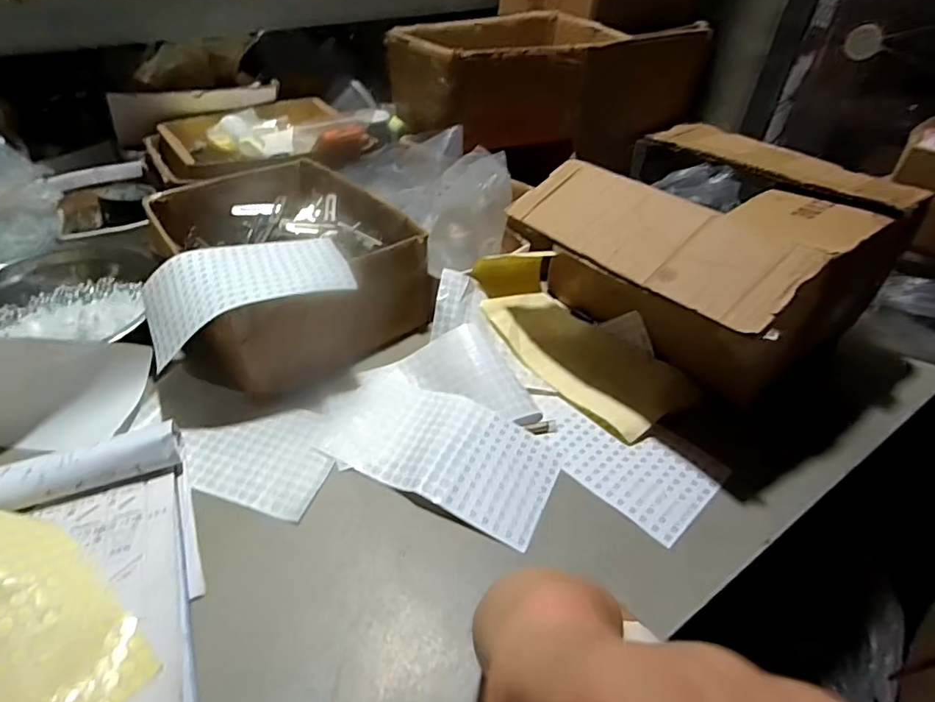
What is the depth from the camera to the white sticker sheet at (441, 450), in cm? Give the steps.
Opposite edges: (340, 406), (546, 505)
True span across the view ≈ 22.4 cm
Apparent span = √((546 - 340)² + (505 - 406)²) = 229 px
Focal length ≈ 540 px
Distance = focal length × true span / apparent span = 540 × 22.4 / 229 = 52.8 cm
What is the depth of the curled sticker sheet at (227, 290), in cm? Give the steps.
Opposite edges: (148, 327), (339, 248)
True span across the view ≈ 22.1 cm
Apparent span = √((339 - 148)² + (327 - 248)²) = 207 px
Distance = focal length × true span / apparent span = 540 × 22.1 / 207 = 57.7 cm
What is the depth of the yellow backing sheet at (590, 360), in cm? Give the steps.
Opposite edges: (487, 299), (659, 423)
True span across the view ≈ 24.6 cm
Apparent span = √((659 - 487)² + (423 - 299)²) = 212 px
Distance = focal length × true span / apparent span = 540 × 24.6 / 212 = 62.7 cm
